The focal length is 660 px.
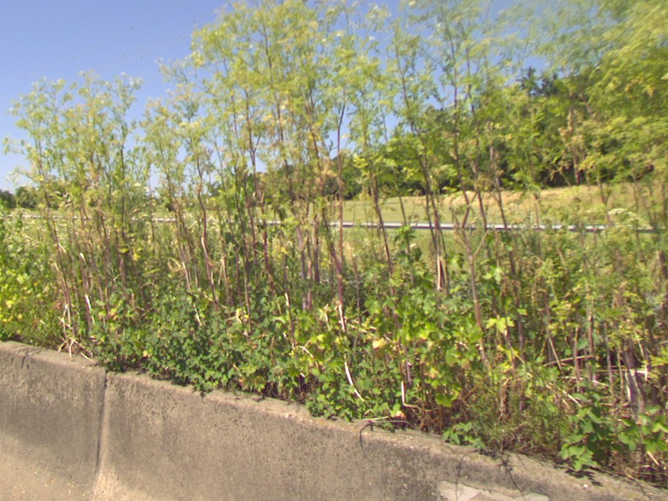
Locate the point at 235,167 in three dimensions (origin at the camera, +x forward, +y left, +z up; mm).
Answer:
(2893, 438, 359)

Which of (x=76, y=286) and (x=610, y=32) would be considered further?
(x=76, y=286)

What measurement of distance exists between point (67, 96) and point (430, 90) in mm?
1892

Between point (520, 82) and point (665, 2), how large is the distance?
63cm

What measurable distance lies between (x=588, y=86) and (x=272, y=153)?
1.22 m

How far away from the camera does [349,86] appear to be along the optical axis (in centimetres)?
257

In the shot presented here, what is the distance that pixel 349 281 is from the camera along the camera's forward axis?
133 inches

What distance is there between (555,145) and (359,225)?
82 cm

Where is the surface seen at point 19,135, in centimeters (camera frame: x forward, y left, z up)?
(342, 174, 62)

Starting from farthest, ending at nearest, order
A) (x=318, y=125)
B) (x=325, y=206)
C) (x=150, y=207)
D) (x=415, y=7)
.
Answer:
(x=150, y=207)
(x=318, y=125)
(x=325, y=206)
(x=415, y=7)

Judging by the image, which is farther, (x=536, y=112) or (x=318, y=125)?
(x=318, y=125)

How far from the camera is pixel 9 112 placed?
3.32 meters

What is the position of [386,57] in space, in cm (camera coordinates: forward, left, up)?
(229, -17, 64)

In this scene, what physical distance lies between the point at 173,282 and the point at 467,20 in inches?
91.6

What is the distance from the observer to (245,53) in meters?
2.97

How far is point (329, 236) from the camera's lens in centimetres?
271

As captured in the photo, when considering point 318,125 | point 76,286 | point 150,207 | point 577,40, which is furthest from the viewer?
point 76,286

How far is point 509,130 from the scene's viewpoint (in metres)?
2.42

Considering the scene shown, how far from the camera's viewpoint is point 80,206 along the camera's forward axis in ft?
12.0

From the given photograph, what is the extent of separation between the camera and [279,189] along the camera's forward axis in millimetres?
3060

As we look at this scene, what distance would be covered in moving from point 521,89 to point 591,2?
54cm

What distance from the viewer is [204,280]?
12.4 feet

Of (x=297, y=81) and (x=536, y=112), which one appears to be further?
(x=297, y=81)
